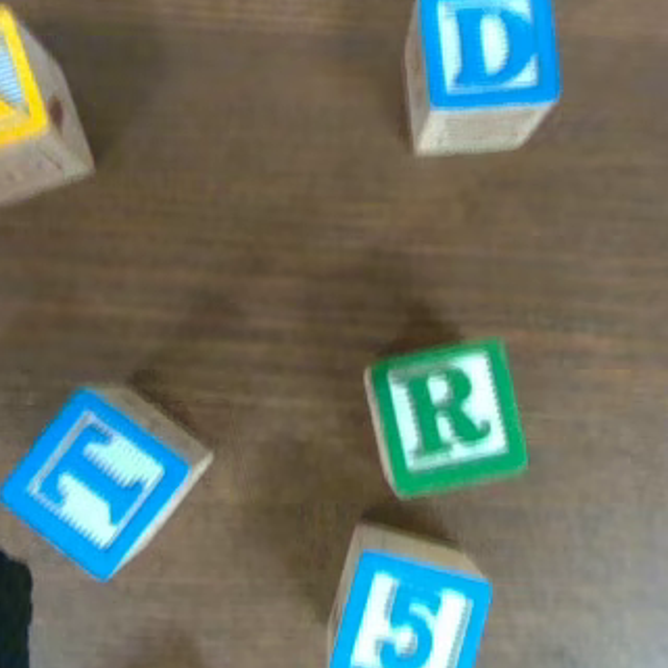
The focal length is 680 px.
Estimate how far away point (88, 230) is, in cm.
17.9
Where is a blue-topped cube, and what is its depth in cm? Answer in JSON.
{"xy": [105, 476], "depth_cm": 14.5}
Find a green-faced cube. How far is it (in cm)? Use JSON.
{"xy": [439, 389], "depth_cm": 14.9}
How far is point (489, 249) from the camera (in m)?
0.18
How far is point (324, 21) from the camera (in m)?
0.18
